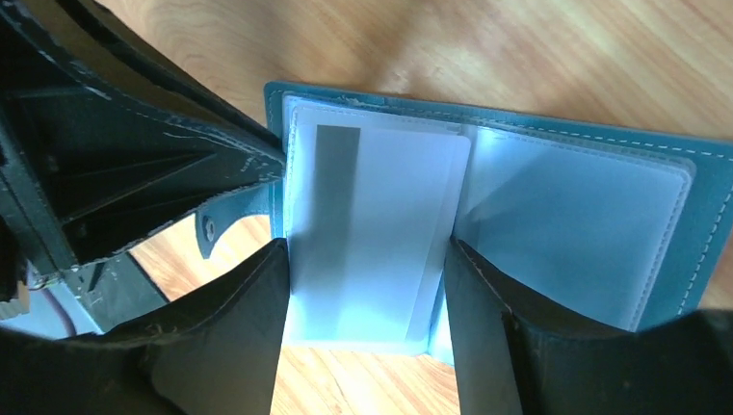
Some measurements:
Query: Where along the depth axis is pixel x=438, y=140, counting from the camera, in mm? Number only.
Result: 127
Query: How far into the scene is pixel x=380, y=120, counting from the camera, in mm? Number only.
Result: 125
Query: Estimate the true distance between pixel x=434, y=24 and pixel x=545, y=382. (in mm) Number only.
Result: 106
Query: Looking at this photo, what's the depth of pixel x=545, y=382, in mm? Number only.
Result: 61
